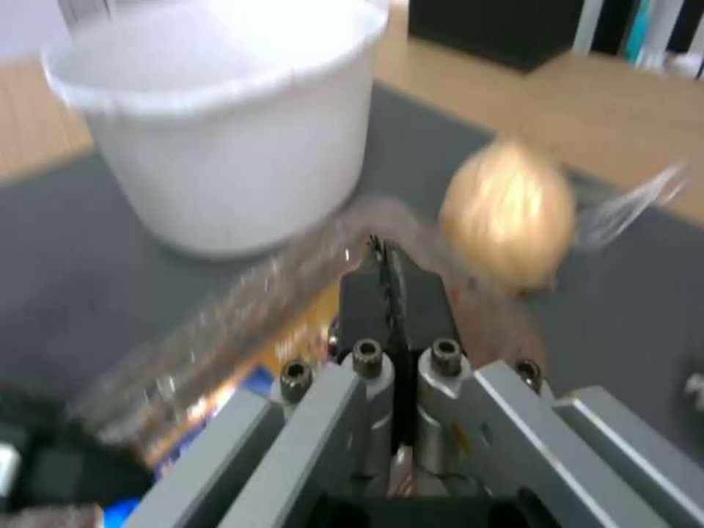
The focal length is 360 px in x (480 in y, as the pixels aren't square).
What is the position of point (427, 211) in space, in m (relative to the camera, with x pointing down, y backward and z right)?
(-0.029, -0.272, 0.058)

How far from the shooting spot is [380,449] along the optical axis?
3.60 inches

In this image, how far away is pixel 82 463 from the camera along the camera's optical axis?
111mm

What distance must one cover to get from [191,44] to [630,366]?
386 millimetres

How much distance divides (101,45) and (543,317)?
1.139 feet

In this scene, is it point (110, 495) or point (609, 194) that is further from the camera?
point (609, 194)

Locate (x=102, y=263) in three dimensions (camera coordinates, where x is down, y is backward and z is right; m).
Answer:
(0.000, -0.244, -0.173)

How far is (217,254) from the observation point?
24.1 cm

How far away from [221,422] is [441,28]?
57.8cm

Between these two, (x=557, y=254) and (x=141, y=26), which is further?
(x=141, y=26)

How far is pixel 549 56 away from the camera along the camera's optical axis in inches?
18.69

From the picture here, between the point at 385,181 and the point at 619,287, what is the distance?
0.172 meters

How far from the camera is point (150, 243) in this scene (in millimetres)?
254

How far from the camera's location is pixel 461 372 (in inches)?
3.57

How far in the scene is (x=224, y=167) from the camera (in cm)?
20.1

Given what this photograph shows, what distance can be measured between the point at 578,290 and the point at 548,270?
0.028 metres

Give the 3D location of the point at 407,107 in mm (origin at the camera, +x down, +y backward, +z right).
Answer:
(-128, -389, 60)

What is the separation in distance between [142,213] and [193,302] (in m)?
0.065

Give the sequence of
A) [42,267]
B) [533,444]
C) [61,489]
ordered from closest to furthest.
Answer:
[533,444] < [61,489] < [42,267]

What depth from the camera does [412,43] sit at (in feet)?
1.783

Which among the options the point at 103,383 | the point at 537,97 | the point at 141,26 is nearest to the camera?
the point at 103,383

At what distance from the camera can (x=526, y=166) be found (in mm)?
196

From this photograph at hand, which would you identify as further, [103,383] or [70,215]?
[70,215]
